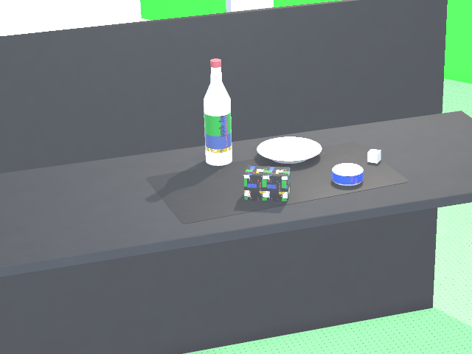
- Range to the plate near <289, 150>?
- 11.1 feet
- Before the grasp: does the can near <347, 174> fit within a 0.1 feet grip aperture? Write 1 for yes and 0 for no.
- 0
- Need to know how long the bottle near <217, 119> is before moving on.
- 1.0 feet
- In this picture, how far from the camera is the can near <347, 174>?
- 10.3 feet
